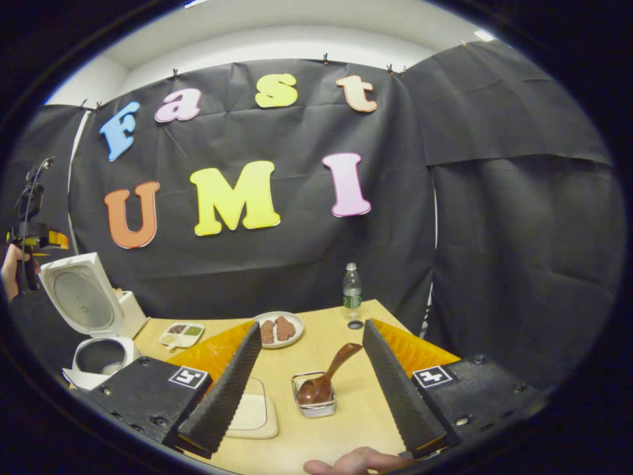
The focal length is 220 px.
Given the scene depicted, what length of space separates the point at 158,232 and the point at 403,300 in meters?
1.188

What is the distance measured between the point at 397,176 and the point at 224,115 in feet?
2.843

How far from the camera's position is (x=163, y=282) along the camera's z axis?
2.339 ft

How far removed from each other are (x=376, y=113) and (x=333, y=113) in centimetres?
23.1

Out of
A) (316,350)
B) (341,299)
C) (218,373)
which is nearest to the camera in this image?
(218,373)

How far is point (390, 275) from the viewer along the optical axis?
3.059 feet

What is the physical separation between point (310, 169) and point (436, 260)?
799mm

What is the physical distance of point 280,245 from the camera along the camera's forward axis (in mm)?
828

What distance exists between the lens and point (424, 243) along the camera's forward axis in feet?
3.146

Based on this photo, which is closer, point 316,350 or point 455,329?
point 316,350

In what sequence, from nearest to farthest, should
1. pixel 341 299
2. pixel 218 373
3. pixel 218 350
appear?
pixel 218 373 < pixel 218 350 < pixel 341 299

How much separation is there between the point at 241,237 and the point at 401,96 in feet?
4.002

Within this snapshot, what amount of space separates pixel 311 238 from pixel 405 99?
1.046 meters

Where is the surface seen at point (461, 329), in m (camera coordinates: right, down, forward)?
(0.713, 0.501, 0.762)

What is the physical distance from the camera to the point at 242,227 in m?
0.798

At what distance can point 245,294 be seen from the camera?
80.4 cm

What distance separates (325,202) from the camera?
2.813 feet

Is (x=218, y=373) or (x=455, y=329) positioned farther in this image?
(x=455, y=329)

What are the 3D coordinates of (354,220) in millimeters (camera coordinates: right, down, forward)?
(160, -84, 884)

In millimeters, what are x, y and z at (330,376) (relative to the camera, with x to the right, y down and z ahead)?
(28, 279, 301)

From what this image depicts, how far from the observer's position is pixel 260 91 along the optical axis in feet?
2.534

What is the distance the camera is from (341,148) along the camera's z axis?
0.870m

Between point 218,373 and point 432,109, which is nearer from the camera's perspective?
point 218,373
